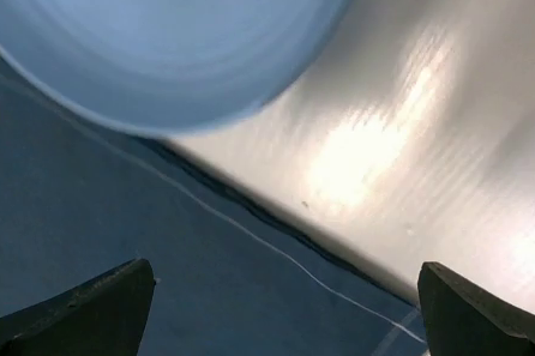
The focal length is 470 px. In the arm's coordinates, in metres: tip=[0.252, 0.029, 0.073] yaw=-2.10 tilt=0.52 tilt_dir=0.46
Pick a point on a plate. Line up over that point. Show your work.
Plate: at (156, 30)
Spot straight below the gripper: (355, 181)
Gap right in the picture ~ -0.090 m
Gap up in the picture ~ 0.053 m
Picture right, in the arm's axes = (cos(yaw), sin(yaw)) = (cos(-2.10), sin(-2.10)) = (-0.505, -0.863)
Picture up, in the arm's axes = (-sin(yaw), cos(yaw)) = (0.863, -0.505)
Move = gap right * picture right + gap up * picture up = -0.090 * (-0.505, -0.863) + 0.053 * (0.863, -0.505) = (0.091, 0.051) m
Goal = tip + move = (0.252, 0.029) + (0.091, 0.051) = (0.343, 0.080) m
Distance to move = sqrt(0.091**2 + 0.051**2) = 0.104 m
Lined up before moving (within 0.02 m)? 0.104 >= 0.02, so no
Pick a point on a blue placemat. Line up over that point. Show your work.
Blue placemat: at (271, 342)
Spot straight below the gripper: (355, 181)
Gap right in the picture ~ -0.043 m
Gap up in the picture ~ -0.115 m
Picture right, in the arm's axes = (cos(yaw), sin(yaw)) = (cos(-2.10), sin(-2.10)) = (-0.505, -0.863)
Picture up, in the arm's axes = (-sin(yaw), cos(yaw)) = (0.863, -0.505)
Move = gap right * picture right + gap up * picture up = -0.043 * (-0.505, -0.863) + (-0.115) * (0.863, -0.505) = (-0.078, 0.095) m
Goal = tip + move = (0.252, 0.029) + (-0.078, 0.095) = (0.174, 0.124) m
Distance to move = sqrt((-0.078)**2 + 0.095**2) = 0.123 m
Lined up before moving (within 0.02 m)? 0.123 >= 0.02, so no
